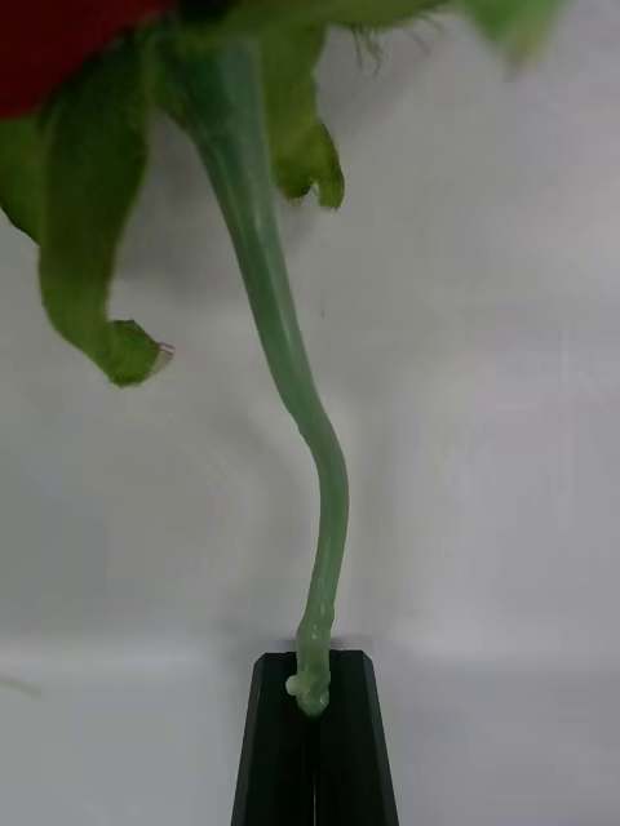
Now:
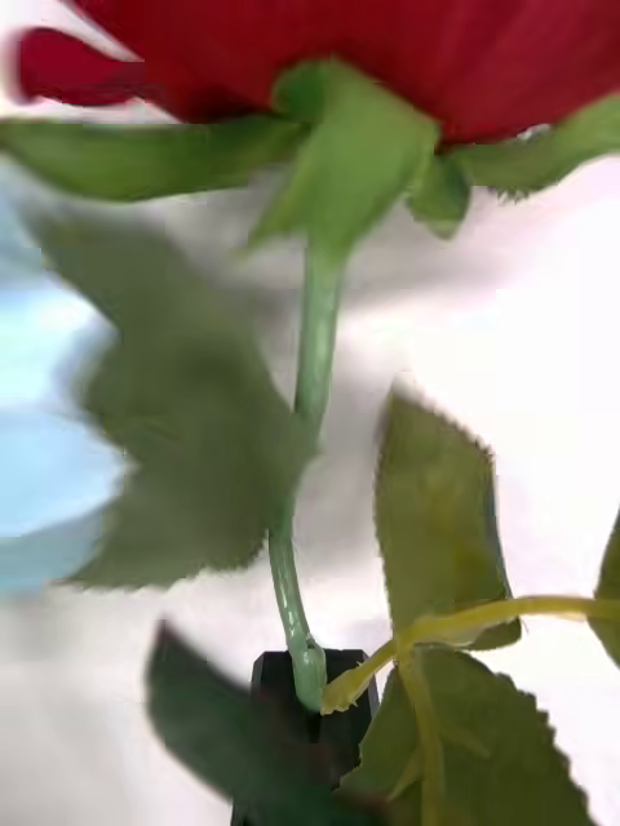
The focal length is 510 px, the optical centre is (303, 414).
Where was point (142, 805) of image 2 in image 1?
out of view
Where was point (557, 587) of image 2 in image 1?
out of view
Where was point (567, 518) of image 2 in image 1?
out of view
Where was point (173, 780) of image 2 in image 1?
out of view
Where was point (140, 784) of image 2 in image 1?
out of view
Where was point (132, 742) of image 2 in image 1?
out of view
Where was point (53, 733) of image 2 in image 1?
out of view
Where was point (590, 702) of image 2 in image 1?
out of view
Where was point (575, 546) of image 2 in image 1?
out of view
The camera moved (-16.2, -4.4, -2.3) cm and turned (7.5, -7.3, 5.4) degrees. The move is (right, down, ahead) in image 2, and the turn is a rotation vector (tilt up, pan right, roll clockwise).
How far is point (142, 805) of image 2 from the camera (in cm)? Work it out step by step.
Same point in image 1: out of view, so can't triangulate
Depth by eye ≈ 15.6 cm
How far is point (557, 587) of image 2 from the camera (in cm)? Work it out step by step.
Same point in image 1: out of view, so can't triangulate
Depth by eye ≈ 12.1 cm
